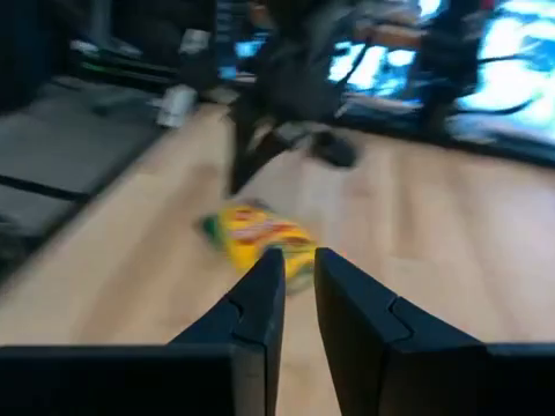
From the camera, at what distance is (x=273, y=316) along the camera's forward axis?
0.070 metres

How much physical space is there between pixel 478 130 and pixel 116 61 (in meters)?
0.593

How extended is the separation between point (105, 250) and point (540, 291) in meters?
0.384

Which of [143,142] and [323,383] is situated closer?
[323,383]

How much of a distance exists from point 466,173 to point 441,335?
514 mm

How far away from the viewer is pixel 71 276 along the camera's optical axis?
28.8cm

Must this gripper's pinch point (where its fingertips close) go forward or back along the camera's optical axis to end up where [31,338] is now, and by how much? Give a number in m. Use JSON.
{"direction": "forward", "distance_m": 0.134}

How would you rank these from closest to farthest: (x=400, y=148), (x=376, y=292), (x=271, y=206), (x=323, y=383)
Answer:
(x=376, y=292), (x=323, y=383), (x=271, y=206), (x=400, y=148)

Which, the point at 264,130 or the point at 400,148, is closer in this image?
the point at 264,130

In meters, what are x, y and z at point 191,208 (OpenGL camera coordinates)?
(-0.087, -0.001, -0.378)

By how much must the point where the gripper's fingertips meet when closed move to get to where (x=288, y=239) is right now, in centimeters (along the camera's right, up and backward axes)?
(0.1, -1.0, -23.1)

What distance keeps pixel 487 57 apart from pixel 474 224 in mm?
271

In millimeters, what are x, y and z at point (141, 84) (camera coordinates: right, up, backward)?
(-226, 205, -623)

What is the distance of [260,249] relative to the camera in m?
0.326

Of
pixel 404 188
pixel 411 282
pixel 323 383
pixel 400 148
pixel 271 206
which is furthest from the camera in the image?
pixel 400 148

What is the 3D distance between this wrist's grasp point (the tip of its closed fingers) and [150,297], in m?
0.207

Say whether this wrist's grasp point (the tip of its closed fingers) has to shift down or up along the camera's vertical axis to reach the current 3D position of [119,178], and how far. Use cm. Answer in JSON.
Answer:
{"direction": "up", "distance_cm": 5.0}

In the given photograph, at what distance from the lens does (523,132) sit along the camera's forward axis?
603 millimetres

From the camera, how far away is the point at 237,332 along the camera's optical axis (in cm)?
6.2

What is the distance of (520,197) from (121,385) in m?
0.549

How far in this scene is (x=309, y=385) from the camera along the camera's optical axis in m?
0.243

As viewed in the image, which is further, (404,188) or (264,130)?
(404,188)

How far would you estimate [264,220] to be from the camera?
35.9 cm

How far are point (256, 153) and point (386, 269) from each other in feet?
0.521

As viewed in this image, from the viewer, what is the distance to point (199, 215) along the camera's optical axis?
37.1 cm

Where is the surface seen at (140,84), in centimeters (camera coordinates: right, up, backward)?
(-22.9, 20.5, -62.3)

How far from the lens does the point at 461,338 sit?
61 millimetres
